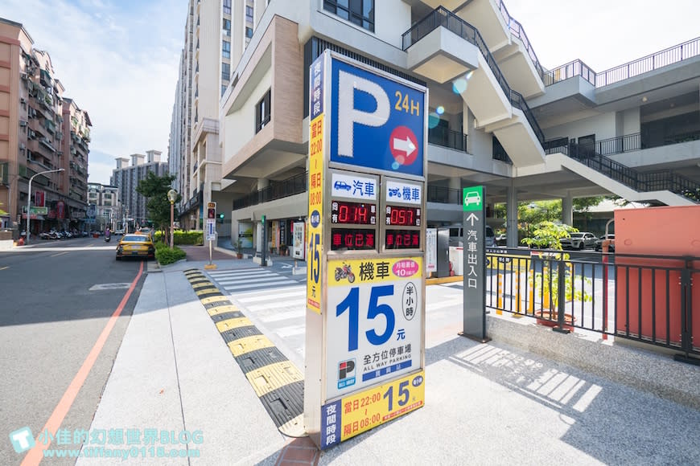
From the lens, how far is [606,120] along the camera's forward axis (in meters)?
20.9

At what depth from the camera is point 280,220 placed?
78.1 ft

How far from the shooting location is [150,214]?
30188 millimetres

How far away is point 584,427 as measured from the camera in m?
2.71

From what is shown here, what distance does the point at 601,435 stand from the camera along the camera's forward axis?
2582mm

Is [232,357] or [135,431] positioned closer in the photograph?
[135,431]

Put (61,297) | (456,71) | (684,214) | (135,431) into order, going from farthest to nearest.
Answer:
(456,71), (61,297), (684,214), (135,431)

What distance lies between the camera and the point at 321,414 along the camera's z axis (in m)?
2.47

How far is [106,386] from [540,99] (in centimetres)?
2576

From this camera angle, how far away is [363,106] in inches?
112

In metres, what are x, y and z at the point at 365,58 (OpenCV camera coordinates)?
(0.79, -8.83, 15.31)

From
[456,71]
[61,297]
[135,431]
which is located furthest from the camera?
[456,71]

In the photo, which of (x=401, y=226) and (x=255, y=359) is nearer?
(x=401, y=226)

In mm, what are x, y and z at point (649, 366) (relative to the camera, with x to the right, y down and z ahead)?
(3220, 1439, 3260)

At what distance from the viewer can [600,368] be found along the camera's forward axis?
3.60m

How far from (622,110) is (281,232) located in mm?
25450

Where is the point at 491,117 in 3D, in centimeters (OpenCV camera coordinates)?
(843, -689, 1811)

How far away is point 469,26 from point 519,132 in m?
6.66

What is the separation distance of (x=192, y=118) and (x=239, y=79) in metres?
32.9

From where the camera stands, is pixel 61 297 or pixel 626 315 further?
pixel 61 297

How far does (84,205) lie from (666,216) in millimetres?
105367

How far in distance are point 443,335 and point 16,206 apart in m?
57.0

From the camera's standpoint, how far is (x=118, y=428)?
2.72 meters
